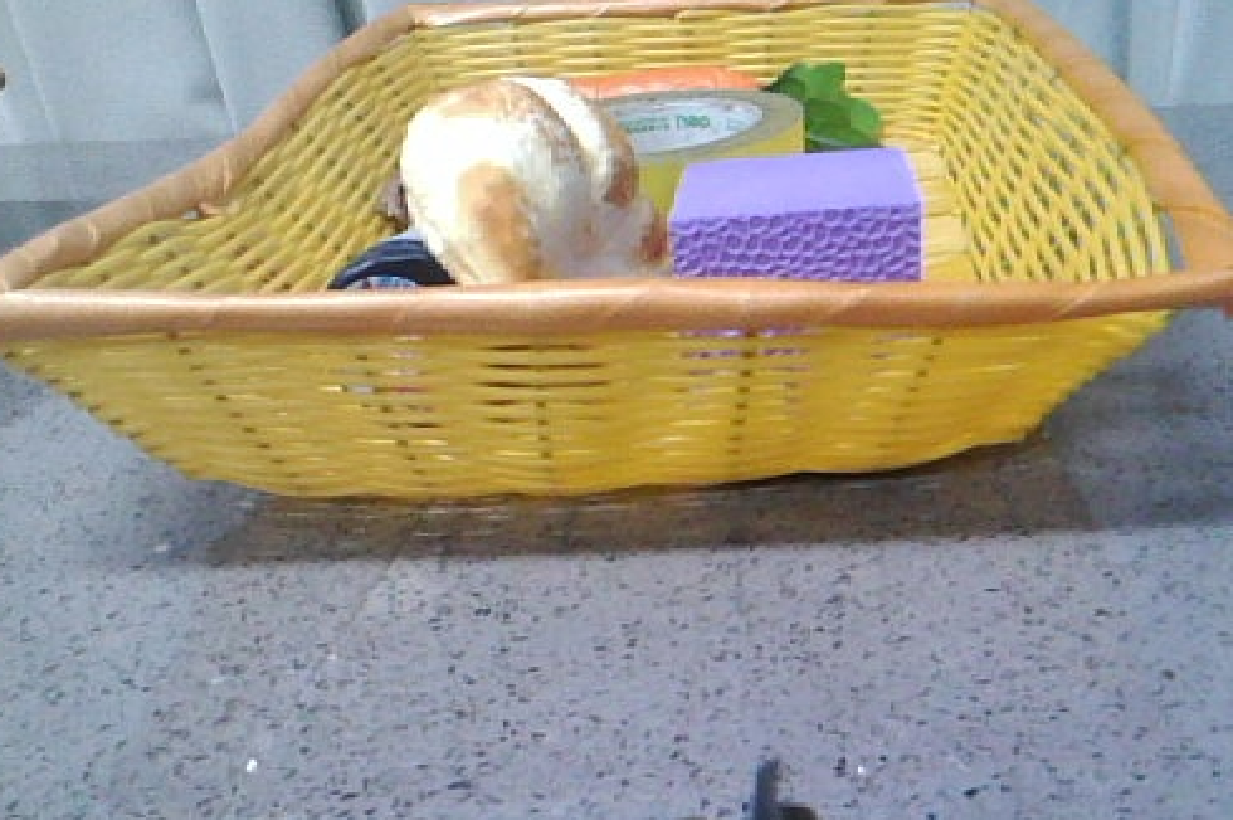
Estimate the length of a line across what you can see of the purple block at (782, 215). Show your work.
Actual span ~ 5.9 cm
Endpoints: (673, 215), (924, 215)
Apparent span = 924 - 673 = 251 px
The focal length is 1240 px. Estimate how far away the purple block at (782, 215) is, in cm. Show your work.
Depth = focal length * actual span / apparent span = 1240 * 5.9 / 251 = 29.1 cm
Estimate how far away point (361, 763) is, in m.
0.237
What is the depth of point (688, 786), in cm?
22.6
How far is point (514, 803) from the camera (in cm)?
22.5
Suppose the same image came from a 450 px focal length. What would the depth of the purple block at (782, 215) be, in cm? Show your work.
Depth = focal length * actual span / apparent span = 450 * 5.9 / 251 = 10.6 cm
